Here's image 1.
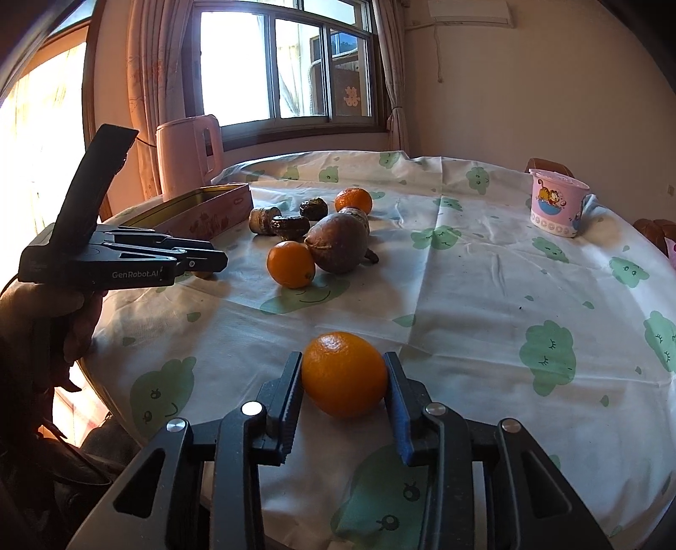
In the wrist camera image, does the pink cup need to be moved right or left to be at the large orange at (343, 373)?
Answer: Left
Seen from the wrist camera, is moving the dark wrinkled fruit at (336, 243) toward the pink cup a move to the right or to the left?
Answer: Right
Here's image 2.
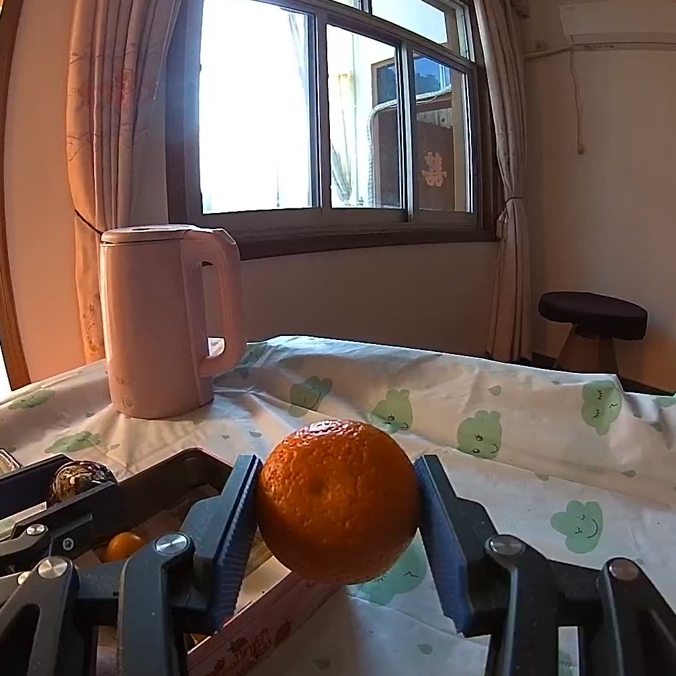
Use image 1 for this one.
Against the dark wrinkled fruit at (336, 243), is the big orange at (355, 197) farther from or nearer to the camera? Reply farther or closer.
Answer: Farther
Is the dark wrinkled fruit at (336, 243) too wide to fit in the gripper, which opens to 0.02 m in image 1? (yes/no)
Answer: Yes
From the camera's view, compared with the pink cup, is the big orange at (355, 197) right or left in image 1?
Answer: Left
